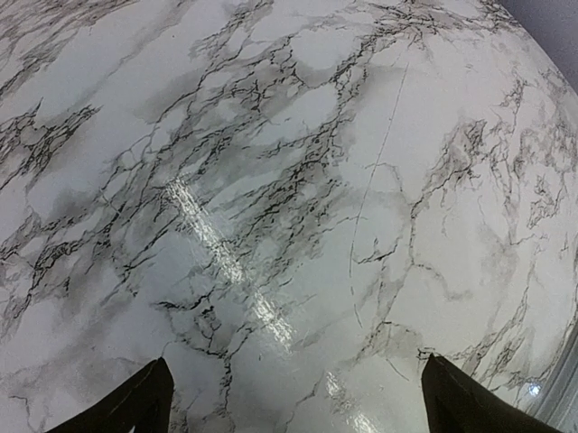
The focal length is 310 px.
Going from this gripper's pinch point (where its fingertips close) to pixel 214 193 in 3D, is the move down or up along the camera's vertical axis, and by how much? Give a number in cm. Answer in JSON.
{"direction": "up", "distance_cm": 6.9}

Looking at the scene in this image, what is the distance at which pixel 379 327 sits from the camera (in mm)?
164

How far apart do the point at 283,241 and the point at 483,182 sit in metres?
0.17

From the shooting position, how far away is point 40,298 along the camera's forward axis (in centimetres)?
13.1

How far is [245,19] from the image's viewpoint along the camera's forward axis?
20.3 cm

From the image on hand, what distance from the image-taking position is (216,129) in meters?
0.17

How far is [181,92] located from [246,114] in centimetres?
4.6

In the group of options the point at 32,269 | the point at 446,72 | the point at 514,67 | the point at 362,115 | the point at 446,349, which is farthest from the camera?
the point at 514,67

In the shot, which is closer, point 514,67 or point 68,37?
point 68,37

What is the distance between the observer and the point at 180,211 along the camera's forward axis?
160 mm

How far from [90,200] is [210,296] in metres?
0.09

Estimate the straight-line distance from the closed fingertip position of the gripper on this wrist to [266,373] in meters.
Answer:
0.06

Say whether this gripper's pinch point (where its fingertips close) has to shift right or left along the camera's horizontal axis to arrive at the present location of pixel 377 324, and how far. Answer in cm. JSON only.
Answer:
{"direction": "right", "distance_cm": 4.6}

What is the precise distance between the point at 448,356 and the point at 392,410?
5.1 cm

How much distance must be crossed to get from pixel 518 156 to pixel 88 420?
33.0 centimetres

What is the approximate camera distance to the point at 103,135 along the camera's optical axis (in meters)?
0.16

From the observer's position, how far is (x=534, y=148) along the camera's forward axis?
0.23 metres

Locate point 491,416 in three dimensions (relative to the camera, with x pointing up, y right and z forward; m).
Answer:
(-0.047, 0.047, 0.052)

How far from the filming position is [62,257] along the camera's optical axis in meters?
0.14

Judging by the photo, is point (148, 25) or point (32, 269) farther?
point (148, 25)

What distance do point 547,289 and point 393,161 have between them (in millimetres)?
183

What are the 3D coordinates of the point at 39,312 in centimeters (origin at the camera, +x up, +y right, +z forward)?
(-5.2, -14.8, 12.9)

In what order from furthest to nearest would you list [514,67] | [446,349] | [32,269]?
[514,67] > [446,349] > [32,269]

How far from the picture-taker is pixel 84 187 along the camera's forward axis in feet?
0.50

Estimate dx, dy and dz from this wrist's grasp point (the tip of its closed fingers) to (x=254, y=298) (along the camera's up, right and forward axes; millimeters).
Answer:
(13, -22, 63)

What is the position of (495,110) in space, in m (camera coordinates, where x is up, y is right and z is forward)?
(0.107, 0.191, 0.234)

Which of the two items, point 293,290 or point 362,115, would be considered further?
point 362,115
